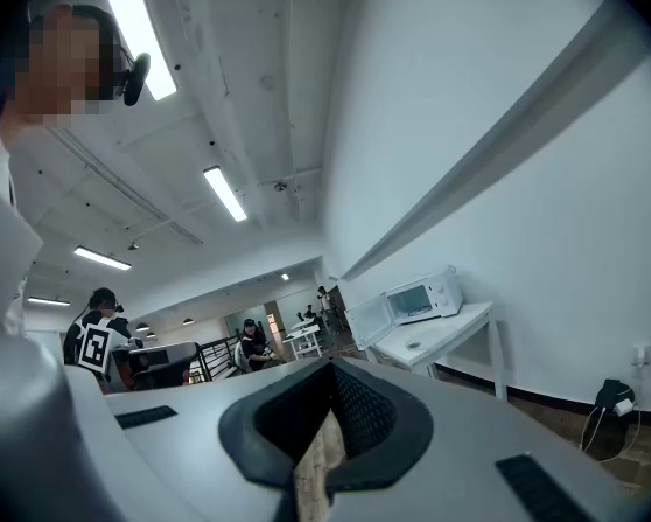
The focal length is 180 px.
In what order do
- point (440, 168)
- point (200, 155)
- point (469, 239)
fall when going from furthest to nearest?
point (200, 155) > point (469, 239) > point (440, 168)

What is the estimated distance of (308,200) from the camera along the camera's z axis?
3.483 metres

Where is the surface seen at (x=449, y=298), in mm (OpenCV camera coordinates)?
(675, 197, 816)

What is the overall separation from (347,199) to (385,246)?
30.62 inches

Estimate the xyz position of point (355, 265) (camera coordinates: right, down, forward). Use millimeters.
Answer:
(469, 72, 2741)

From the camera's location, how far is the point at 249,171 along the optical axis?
2396mm

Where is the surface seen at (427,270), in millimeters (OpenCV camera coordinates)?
(860, 71, 1348)

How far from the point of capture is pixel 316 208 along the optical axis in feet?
12.713

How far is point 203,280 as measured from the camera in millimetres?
3584

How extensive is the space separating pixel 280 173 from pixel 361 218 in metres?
1.718

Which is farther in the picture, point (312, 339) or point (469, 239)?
point (312, 339)

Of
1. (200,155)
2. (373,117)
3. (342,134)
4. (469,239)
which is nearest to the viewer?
(469,239)

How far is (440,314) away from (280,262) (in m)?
3.443

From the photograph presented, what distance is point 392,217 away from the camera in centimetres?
137.1

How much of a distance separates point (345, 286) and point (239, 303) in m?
3.472

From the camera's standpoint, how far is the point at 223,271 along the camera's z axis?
3.692 metres

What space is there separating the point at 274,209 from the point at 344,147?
232.0 cm

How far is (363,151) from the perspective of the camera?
1.430 metres

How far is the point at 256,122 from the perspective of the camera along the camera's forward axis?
1.782 meters

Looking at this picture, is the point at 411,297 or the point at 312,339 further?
the point at 312,339

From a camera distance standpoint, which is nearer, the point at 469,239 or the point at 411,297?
the point at 469,239

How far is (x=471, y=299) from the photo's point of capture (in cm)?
95.4

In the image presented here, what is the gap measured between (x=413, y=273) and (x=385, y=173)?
936 millimetres
